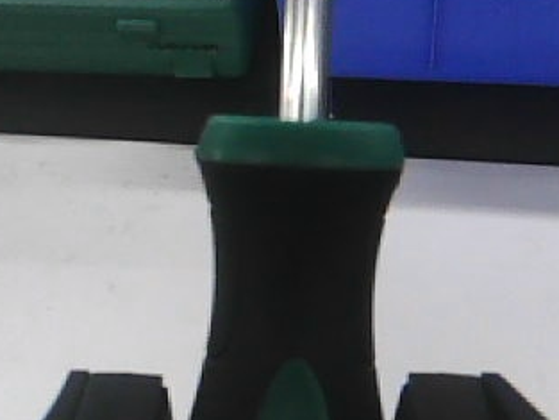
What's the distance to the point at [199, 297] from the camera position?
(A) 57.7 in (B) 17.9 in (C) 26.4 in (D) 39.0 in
C
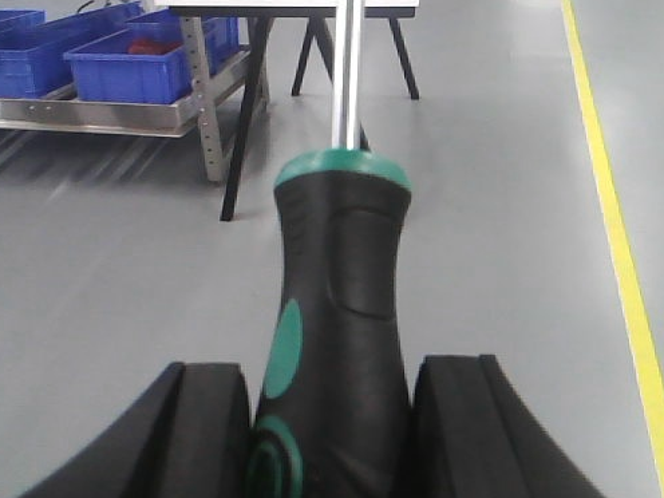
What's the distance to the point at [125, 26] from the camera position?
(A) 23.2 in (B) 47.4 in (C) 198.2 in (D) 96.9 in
D
